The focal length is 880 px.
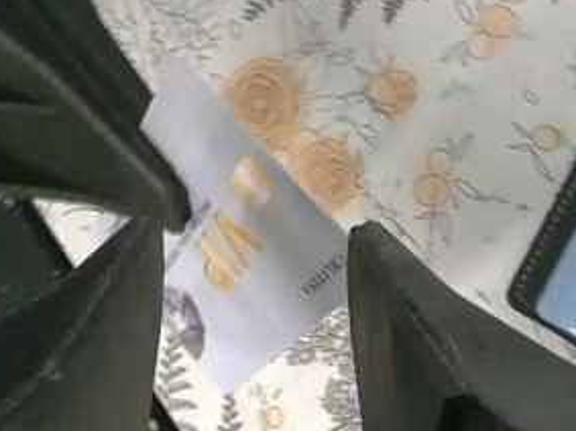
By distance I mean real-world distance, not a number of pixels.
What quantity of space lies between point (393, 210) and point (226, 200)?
14.1 cm

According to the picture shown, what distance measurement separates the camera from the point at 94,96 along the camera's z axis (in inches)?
7.11

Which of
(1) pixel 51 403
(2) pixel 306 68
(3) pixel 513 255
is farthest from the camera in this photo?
(2) pixel 306 68

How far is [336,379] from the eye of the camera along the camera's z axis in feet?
1.041

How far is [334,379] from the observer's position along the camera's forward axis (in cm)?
31.7

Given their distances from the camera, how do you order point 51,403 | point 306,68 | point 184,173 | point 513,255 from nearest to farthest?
1. point 51,403
2. point 184,173
3. point 513,255
4. point 306,68

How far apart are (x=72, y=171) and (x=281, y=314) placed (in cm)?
5.8

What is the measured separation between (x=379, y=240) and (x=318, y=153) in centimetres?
19.6

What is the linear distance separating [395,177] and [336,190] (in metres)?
0.024

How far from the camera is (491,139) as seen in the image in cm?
29.2

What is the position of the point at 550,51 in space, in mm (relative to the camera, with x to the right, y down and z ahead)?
(84, -53, 283)

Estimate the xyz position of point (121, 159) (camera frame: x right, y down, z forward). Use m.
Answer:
(-0.035, -0.012, 0.182)

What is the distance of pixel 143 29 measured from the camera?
38.1 centimetres

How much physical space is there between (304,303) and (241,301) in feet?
0.056

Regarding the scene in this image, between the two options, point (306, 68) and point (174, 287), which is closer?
point (174, 287)

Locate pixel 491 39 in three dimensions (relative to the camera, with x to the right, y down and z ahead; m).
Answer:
(0.068, -0.059, 0.294)

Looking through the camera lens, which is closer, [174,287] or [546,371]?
[546,371]

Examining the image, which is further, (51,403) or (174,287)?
(174,287)

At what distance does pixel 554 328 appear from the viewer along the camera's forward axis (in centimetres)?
26.9

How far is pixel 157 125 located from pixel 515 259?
0.148 m

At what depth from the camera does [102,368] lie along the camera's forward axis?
0.312ft

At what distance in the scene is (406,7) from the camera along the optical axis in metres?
0.312

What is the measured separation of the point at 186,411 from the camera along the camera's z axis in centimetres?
35.2
